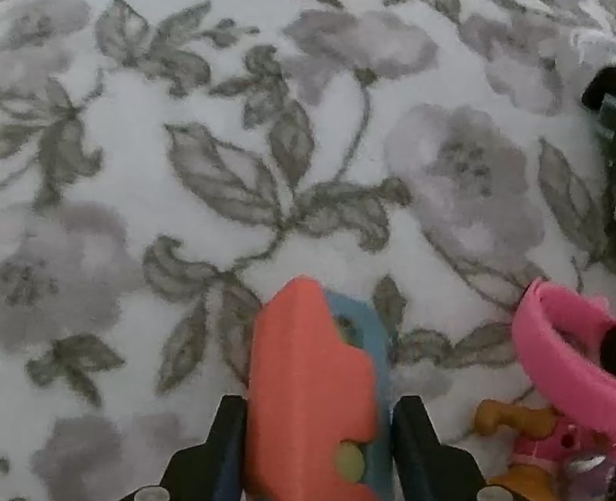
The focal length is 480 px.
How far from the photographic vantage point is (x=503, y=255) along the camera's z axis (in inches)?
6.69

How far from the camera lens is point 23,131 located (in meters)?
0.171

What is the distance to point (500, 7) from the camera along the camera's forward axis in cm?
22.4

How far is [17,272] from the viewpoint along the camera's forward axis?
0.150 meters

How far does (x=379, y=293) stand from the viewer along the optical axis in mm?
160

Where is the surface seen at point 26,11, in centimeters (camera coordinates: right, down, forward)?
(-14.9, -13.0, 19.8)

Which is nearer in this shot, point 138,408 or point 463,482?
point 463,482

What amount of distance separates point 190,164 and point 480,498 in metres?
0.144

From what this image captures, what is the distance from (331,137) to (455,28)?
99 mm

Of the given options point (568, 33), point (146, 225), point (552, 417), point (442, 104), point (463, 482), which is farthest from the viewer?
point (568, 33)

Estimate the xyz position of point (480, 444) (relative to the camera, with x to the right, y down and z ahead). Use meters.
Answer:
(0.059, 0.065, 0.144)

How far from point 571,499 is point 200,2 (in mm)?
265

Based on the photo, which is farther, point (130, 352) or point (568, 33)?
point (568, 33)

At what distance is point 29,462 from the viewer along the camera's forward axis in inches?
5.00

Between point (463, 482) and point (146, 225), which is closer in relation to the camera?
point (463, 482)

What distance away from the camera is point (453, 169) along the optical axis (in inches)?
7.13

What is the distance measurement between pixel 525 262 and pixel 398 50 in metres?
0.109

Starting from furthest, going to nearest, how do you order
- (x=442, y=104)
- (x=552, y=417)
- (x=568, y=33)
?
(x=568, y=33), (x=442, y=104), (x=552, y=417)

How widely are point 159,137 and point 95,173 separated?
0.028 m

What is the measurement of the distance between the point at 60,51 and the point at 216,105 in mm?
87

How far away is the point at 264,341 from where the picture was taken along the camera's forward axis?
0.124m

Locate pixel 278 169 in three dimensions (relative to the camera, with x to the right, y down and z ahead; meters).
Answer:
(-0.011, -0.030, 0.173)

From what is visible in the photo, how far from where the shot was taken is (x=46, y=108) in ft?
0.576
